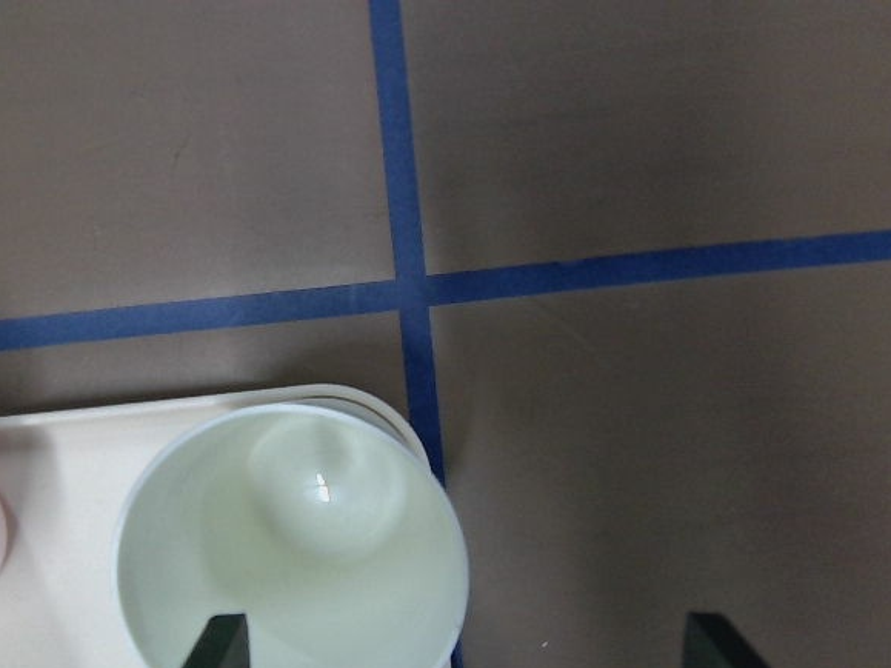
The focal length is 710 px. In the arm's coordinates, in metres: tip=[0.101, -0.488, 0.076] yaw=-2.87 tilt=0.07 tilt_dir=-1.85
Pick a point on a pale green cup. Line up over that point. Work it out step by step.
Pale green cup: at (293, 571)
Where the gripper would land: (473, 628)
Error right in the picture ≈ -0.052 m
Error up in the picture ≈ -0.011 m (as if seen from straight overhead; perspective puts the point's pixel above the landing spot)
Picture right, in the arm's axes = (cos(yaw), sin(yaw)) = (cos(-2.87), sin(-2.87)) = (-0.963, -0.268)
Picture up, in the arm's axes = (-sin(yaw), cos(yaw)) = (0.268, -0.963)
Move = error right × picture right + error up × picture up = -0.052 × (-0.963, -0.268) + (-0.011) × (0.268, -0.963) = (0.047, 0.025) m
Target = tip + move = (0.101, -0.488) + (0.047, 0.025) = (0.148, -0.463) m
Length of the move = √(0.047² + 0.025²) = 0.053 m
Lined up before moving (within 0.02 m)? 0.053 ≥ 0.02, so no
